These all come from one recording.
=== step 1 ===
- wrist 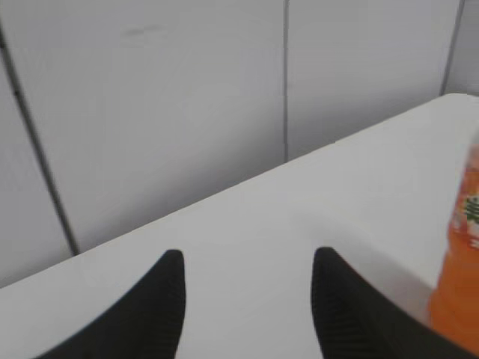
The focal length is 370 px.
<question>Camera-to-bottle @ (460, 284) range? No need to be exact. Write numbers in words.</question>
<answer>ten inches</answer>
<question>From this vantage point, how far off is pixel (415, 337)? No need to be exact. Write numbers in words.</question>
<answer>three inches</answer>
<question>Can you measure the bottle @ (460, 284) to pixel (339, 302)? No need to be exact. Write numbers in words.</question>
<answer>nine inches</answer>
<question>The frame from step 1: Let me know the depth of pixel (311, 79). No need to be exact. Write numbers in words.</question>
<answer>twenty-three inches</answer>
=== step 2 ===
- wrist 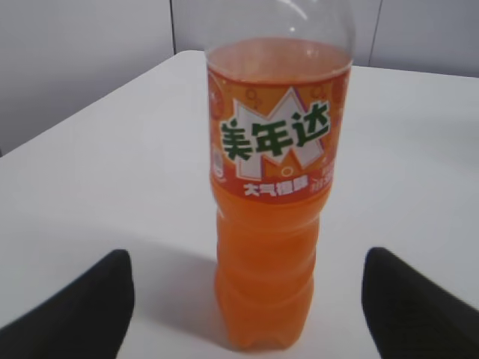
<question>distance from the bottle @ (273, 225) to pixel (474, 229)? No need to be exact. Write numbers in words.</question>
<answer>eight inches</answer>
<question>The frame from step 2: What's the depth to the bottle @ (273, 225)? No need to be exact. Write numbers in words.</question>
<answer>seven inches</answer>
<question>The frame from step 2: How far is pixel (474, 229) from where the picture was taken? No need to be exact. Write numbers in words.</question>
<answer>eleven inches</answer>
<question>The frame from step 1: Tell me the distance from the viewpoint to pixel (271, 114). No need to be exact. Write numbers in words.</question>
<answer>twenty-three inches</answer>
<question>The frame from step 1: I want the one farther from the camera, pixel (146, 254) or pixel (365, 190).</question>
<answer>pixel (365, 190)</answer>
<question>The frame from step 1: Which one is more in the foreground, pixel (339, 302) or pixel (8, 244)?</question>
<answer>pixel (339, 302)</answer>
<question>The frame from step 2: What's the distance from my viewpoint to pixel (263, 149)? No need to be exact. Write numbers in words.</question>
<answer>six inches</answer>
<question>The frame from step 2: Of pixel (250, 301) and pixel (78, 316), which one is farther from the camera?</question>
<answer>pixel (250, 301)</answer>
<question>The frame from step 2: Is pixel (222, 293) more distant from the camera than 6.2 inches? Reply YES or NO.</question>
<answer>YES</answer>
